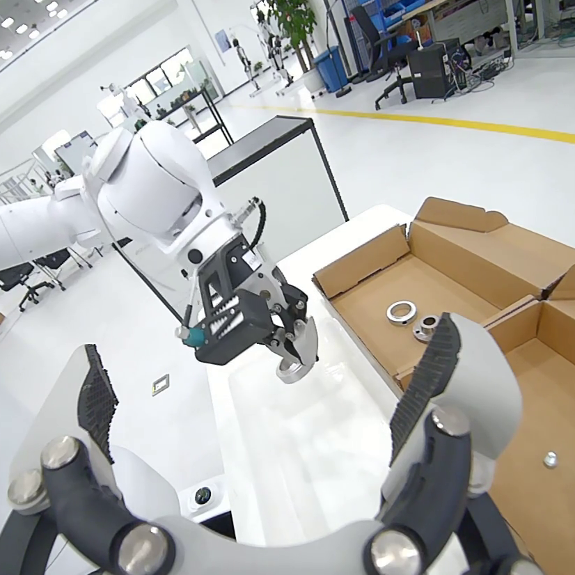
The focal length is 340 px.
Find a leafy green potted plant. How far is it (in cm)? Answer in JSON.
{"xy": [291, 5], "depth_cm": 423.1}
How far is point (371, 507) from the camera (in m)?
0.400
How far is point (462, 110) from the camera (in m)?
2.652
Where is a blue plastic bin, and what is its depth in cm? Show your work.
Location: (331, 64)
Edges: (324, 52), (341, 87)
Span in pixels = √((341 − 324)² + (87 − 52)²) = 39 px
Real span ≈ 47.8 cm
Depth = focal length × real span / span in pixels = 340 × 47.8 / 39 = 416.7 cm
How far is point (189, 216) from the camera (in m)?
0.329
